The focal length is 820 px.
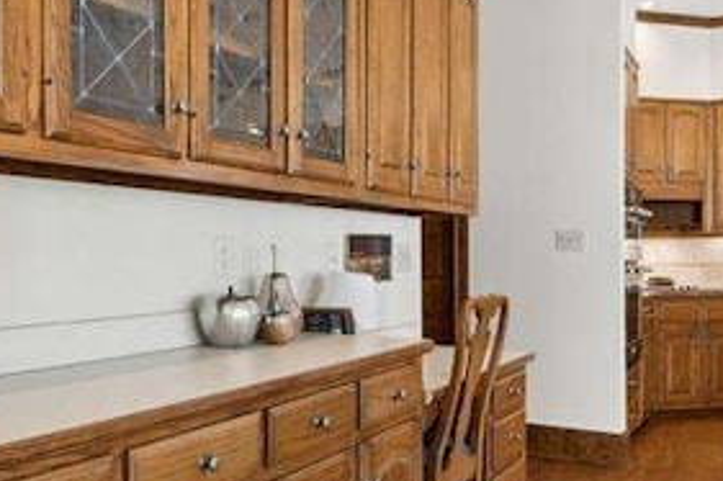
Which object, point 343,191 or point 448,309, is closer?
point 343,191

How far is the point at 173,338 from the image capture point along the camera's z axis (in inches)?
90.2

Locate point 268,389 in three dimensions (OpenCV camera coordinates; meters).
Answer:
(-0.20, 0.32, 1.70)

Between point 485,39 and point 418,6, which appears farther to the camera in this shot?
point 485,39

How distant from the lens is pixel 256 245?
268 centimetres

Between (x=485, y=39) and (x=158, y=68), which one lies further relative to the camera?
(x=485, y=39)

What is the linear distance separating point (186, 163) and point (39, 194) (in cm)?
35

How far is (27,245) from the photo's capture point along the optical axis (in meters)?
1.86

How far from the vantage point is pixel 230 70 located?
83.0 inches

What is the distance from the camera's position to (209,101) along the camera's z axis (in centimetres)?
201

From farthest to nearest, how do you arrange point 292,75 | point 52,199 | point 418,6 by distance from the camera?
point 418,6 > point 292,75 > point 52,199

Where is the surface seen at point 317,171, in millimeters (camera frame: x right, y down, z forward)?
(-132, -203, 2452)

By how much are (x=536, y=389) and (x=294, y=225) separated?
243 cm

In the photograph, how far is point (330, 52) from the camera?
2.59 m

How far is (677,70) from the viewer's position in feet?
22.0

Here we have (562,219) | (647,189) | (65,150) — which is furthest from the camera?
(647,189)

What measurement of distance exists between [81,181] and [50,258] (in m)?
0.20

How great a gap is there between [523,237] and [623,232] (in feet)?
1.81

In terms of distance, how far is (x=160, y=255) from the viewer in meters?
2.27

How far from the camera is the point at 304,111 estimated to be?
2418 millimetres

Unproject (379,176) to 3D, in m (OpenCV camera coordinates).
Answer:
(0.06, -0.22, 2.83)

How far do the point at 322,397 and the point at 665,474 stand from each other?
3115mm

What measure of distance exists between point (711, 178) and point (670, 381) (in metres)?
1.72
